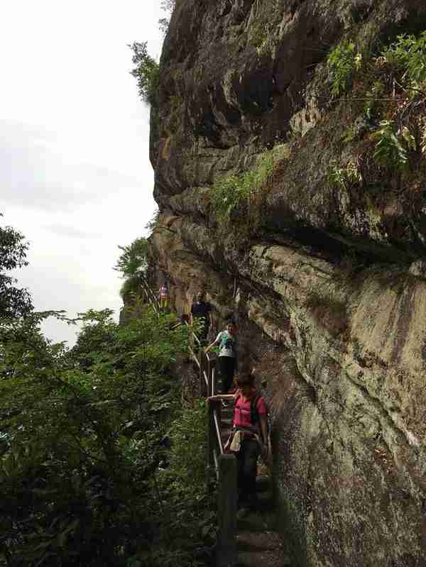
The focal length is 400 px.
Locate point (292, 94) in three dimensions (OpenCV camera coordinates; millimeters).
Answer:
(1550, -3666, 7691)

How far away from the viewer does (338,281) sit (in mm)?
5062

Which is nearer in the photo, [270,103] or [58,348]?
[58,348]

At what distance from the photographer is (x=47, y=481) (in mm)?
3805

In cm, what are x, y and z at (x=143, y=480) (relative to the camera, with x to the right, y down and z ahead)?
(-82, 235, 471)

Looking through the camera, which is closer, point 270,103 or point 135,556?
point 135,556

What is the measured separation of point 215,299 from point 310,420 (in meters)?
6.77

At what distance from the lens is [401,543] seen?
9.94 feet

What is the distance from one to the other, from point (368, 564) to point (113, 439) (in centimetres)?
260

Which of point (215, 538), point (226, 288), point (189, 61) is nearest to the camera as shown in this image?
point (215, 538)

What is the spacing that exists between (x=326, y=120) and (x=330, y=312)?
2821 mm

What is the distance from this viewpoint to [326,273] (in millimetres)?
5422

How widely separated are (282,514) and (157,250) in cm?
1580

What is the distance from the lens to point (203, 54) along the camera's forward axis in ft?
44.5

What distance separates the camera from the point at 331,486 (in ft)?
13.0

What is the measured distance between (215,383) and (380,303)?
430cm

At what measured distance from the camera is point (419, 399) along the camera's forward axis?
124 inches

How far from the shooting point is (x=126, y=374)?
4754mm

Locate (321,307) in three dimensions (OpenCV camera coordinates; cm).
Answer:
(140, 31, 510)

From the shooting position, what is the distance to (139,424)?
5043mm

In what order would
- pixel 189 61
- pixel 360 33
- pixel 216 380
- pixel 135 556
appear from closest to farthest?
pixel 135 556 < pixel 360 33 < pixel 216 380 < pixel 189 61

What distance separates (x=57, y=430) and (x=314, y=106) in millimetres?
6233
